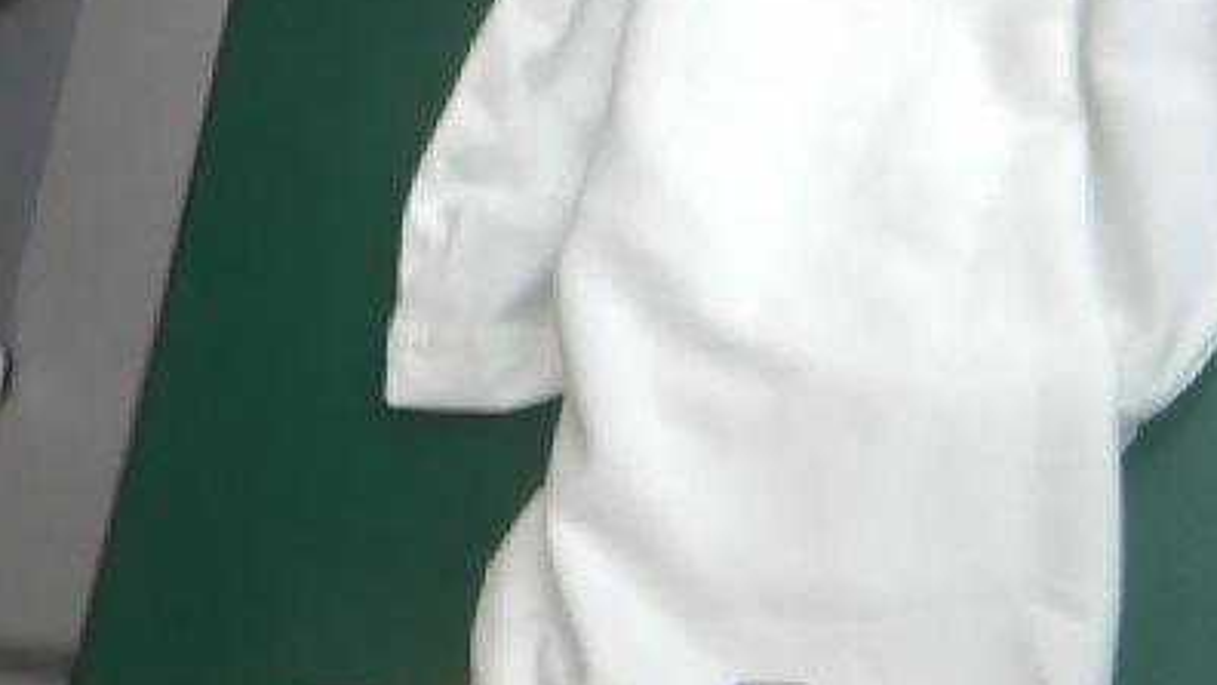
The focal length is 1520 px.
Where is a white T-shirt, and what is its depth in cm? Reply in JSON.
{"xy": [871, 348], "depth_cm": 37.8}
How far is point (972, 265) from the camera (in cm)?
38.1
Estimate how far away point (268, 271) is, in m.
0.486
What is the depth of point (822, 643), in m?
0.361
